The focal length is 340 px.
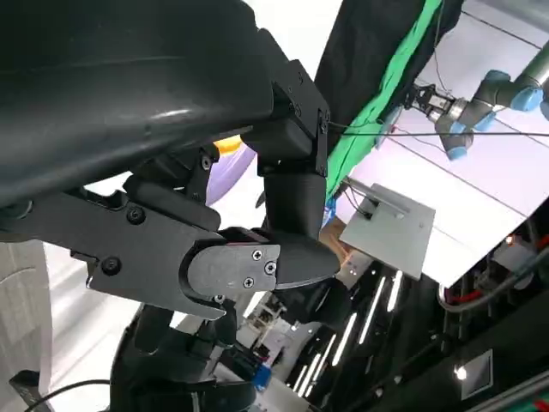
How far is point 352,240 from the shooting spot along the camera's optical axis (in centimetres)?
141.0

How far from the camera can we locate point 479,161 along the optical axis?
1886 mm

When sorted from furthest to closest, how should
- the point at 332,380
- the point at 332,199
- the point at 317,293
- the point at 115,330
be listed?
1. the point at 332,380
2. the point at 317,293
3. the point at 332,199
4. the point at 115,330

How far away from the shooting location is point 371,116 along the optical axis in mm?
931

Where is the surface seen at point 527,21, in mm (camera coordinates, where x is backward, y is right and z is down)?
(-1304, 971, -727)

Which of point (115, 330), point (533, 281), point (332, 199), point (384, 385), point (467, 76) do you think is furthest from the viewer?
point (384, 385)

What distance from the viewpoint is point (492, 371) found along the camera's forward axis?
2839mm

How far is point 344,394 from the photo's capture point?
520.6 centimetres

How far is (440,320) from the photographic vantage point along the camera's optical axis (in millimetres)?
4511

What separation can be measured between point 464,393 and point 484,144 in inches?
93.15

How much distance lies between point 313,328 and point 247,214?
5.422 meters

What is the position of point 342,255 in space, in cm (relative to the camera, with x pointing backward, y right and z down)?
(-141.4, 26.5, 20.1)

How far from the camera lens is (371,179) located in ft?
7.381

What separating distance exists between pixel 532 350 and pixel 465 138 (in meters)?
2.250

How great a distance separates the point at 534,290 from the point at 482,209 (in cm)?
199.1

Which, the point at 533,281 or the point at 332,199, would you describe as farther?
the point at 533,281

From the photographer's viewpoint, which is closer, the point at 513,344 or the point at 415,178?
the point at 415,178

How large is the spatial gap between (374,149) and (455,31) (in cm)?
75.8

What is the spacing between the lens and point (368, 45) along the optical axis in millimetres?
745

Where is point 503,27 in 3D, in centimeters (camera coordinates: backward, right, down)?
(-167.5, 112.4, -90.5)

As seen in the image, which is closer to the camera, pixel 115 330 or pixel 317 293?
pixel 115 330

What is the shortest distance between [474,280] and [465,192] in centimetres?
281.0

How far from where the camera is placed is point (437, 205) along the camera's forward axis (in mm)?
2119
